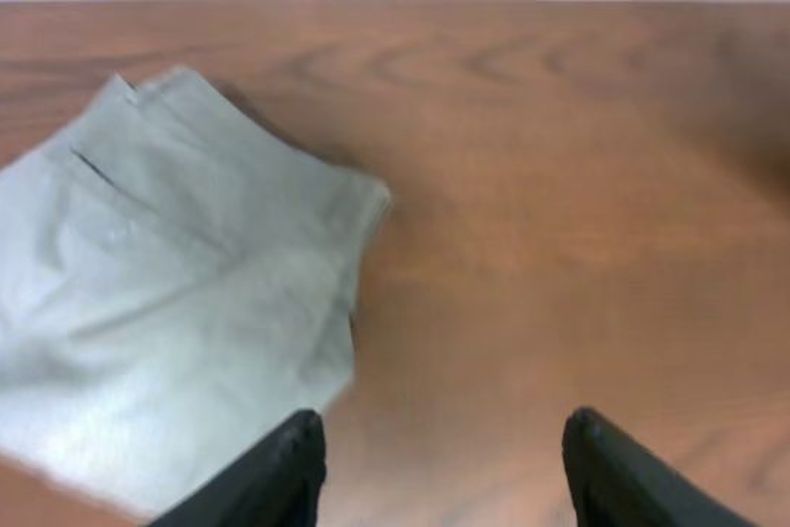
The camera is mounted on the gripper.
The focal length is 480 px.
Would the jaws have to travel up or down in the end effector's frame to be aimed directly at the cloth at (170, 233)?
Down
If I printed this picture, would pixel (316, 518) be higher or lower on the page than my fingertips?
Lower
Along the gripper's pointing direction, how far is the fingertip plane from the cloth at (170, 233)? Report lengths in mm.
211 mm
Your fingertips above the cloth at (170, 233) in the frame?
No
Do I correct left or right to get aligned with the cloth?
Left
